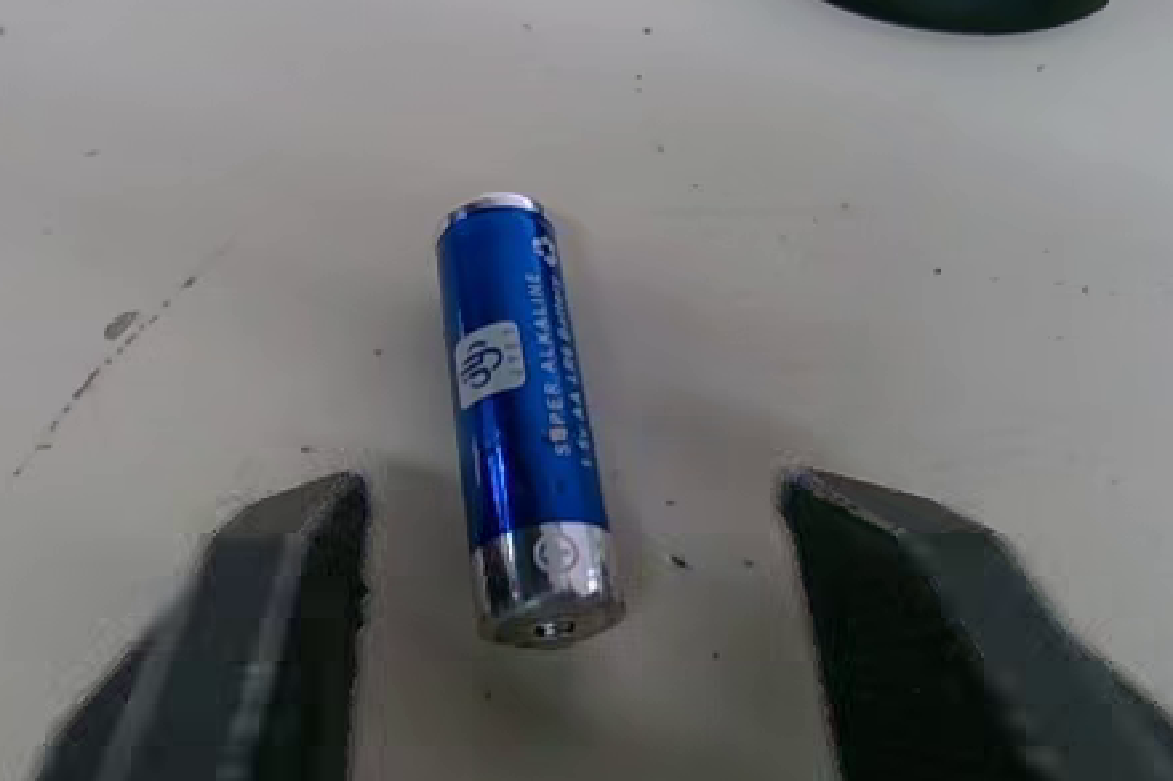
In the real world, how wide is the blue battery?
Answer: 1.3 centimeters
